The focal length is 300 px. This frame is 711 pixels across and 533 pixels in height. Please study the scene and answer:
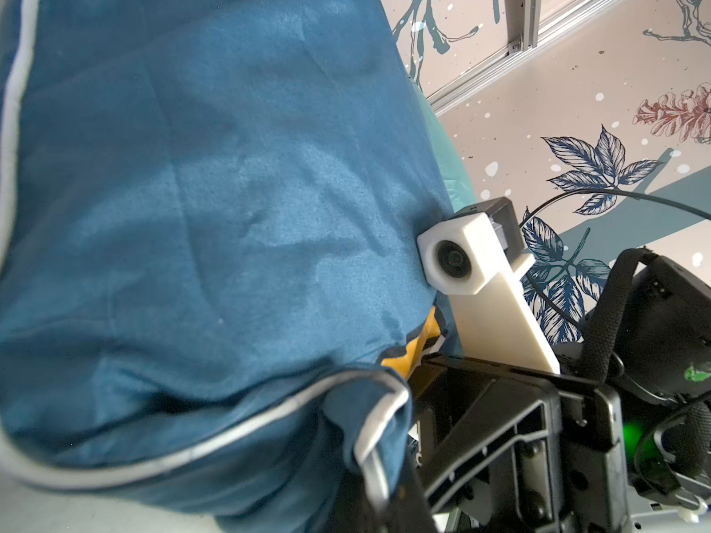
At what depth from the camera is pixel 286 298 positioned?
0.271 feet

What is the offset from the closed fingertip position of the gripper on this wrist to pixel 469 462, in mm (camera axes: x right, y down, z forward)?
(35, 18, 12)

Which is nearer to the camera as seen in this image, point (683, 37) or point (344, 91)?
point (344, 91)

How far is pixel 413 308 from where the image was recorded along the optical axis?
0.472ft

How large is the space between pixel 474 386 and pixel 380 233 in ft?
0.28

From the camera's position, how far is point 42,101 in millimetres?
86

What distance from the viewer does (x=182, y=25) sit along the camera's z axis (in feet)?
0.31

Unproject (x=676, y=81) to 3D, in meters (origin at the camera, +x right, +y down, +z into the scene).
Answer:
(0.648, -0.350, 0.551)

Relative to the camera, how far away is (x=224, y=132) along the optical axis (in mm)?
85

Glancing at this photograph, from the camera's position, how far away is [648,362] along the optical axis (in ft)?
0.49

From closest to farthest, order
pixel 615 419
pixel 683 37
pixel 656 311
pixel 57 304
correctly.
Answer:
pixel 57 304 → pixel 615 419 → pixel 656 311 → pixel 683 37

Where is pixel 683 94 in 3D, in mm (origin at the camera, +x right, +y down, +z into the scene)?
(654, -321, 544)

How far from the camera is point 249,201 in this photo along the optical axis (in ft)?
0.27

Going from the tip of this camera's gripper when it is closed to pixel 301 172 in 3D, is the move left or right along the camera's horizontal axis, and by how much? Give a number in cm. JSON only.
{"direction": "left", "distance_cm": 2.3}

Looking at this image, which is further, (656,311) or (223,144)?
(656,311)

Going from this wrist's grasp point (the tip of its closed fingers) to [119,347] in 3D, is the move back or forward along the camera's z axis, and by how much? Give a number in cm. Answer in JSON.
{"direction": "back", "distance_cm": 2.6}

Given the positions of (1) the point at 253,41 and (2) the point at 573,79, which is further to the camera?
(2) the point at 573,79

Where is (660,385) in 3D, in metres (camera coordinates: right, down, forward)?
(0.165, 0.060, 0.151)

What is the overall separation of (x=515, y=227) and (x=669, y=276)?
3.42 inches

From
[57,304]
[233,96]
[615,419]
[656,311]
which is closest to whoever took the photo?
[57,304]

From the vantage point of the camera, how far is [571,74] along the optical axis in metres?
0.65

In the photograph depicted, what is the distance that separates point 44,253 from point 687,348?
0.810 ft

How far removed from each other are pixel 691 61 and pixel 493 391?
0.86 metres

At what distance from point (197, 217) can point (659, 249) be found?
0.79 meters

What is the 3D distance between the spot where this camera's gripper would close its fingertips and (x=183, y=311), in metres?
0.07

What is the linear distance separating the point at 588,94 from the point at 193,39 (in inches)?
32.81

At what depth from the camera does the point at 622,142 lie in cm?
58.8
